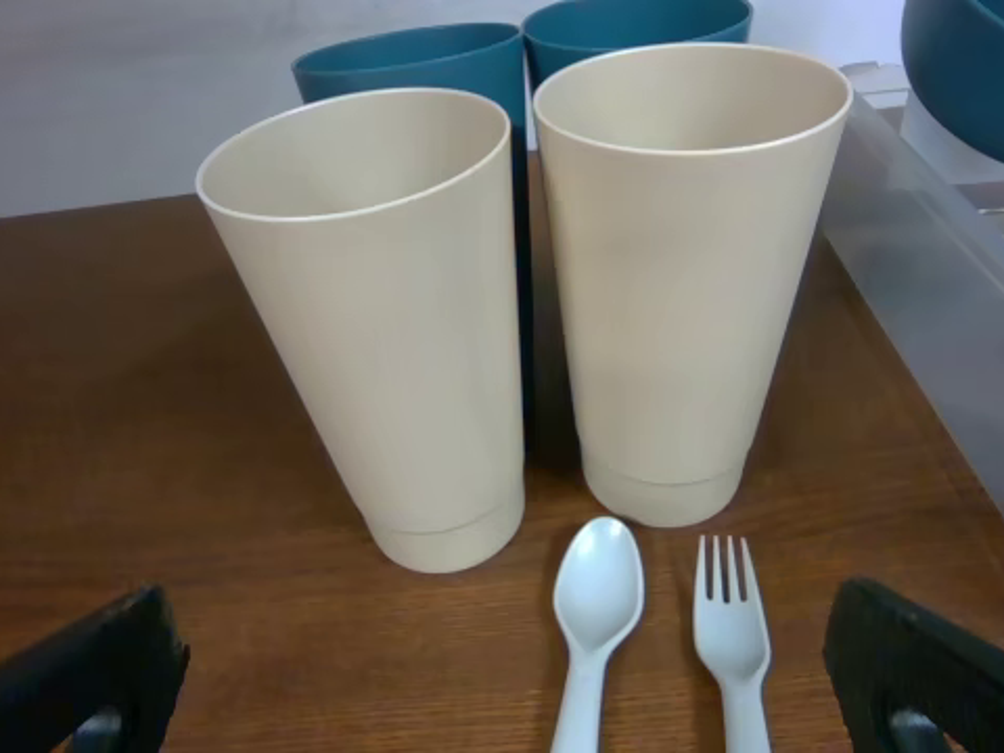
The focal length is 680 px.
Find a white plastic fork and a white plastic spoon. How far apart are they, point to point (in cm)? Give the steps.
White plastic fork: pixel (728, 618), depth ≈ 24.5 cm
White plastic spoon: pixel (599, 584), depth ≈ 25.7 cm
Offset across the image ≈ 4.6 cm
Depth offset = 25.7 − 24.5 = 1.2 cm
Distance = √(offset across the image² + depth offset²) = √(4.6² + 1.2²) = 4.8 cm
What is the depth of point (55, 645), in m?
0.074
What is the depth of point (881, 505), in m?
0.281
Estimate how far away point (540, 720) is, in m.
0.229
